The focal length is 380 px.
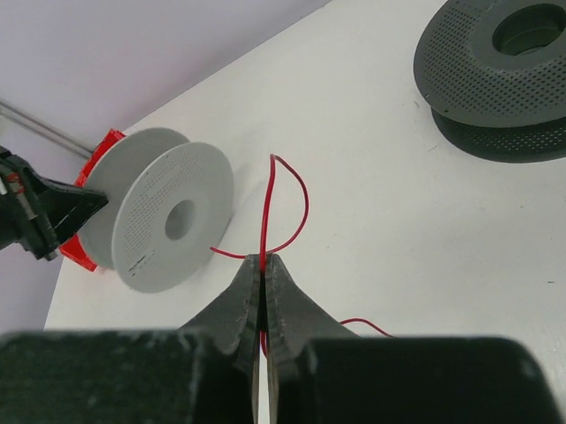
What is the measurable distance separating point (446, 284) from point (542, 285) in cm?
7.4

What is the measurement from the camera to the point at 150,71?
0.797m

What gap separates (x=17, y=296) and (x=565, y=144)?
3.231ft

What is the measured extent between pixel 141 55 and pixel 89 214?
1.608ft

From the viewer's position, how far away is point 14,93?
0.842 meters

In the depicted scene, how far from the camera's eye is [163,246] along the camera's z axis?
0.441 meters

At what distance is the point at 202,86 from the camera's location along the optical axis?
2.581ft

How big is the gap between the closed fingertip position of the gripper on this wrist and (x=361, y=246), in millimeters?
296

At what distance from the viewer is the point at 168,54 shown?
761 millimetres

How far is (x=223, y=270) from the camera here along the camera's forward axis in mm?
537

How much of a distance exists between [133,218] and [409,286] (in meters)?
0.291

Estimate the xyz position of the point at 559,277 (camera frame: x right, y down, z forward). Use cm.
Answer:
(22.2, 5.3, 31.4)

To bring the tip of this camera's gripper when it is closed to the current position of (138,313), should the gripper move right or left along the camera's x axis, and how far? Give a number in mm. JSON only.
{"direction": "left", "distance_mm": 228}

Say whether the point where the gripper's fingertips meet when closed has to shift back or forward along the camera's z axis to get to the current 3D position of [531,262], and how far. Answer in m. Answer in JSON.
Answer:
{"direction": "forward", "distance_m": 0.181}

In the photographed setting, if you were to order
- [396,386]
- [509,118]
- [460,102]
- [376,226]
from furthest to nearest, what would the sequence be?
[376,226] → [460,102] → [509,118] → [396,386]

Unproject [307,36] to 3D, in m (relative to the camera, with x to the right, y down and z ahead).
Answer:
(0.039, -0.299, 0.647)

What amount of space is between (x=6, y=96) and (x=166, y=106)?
38.4 cm

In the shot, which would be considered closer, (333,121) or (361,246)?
(361,246)

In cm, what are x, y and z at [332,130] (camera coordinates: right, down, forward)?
(6.6, -11.4, 52.9)

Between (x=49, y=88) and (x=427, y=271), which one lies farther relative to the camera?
(x=49, y=88)

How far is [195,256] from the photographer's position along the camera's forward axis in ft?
1.661

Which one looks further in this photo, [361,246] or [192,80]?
[192,80]

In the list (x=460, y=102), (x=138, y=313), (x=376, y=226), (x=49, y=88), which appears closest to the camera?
(x=460, y=102)

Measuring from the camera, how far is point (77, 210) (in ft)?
1.267

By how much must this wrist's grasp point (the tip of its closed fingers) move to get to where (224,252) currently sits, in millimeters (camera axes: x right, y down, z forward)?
(-78, 40, 398)

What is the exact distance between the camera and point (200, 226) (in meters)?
0.496

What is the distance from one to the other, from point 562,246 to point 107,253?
45.7 cm
